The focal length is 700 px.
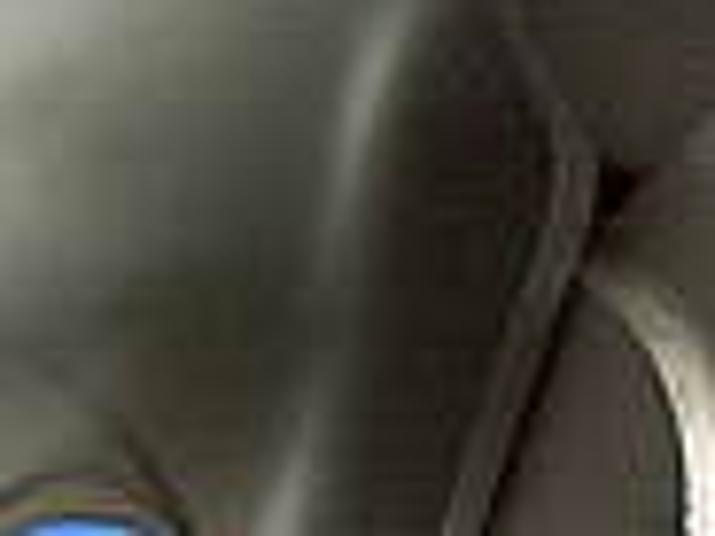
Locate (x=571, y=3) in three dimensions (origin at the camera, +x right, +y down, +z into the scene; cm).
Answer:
(6.3, -7.9, 22.1)

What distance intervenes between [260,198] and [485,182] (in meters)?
0.05

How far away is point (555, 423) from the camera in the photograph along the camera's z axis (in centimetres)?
15.7

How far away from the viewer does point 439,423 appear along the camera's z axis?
16.5 cm

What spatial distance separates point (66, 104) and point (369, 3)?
73 mm

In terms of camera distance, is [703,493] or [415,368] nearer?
[703,493]

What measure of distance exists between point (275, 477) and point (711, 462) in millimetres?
103

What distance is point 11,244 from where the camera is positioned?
14.8 cm

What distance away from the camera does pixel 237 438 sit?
0.18 metres

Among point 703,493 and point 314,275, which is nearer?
point 703,493

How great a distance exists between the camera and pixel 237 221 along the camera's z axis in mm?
166

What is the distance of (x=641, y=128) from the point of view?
0.783 ft

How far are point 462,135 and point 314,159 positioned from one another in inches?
1.36

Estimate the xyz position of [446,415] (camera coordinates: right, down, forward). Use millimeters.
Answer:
(20, 34, 163)

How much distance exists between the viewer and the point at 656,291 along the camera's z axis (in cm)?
14.9

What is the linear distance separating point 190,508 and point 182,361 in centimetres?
4.2

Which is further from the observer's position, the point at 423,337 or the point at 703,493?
the point at 423,337

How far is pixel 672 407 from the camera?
0.14 m

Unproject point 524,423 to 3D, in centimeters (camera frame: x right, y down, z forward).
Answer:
(3.8, 3.6, 16.3)

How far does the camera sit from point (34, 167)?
146 mm
